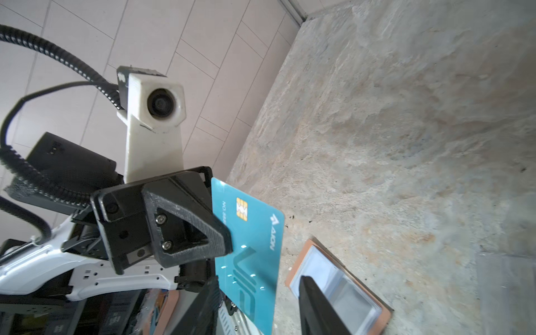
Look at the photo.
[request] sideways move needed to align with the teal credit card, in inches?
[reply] 0.2 in to the left
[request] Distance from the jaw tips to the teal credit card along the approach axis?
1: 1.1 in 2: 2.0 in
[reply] 1: 1.1 in
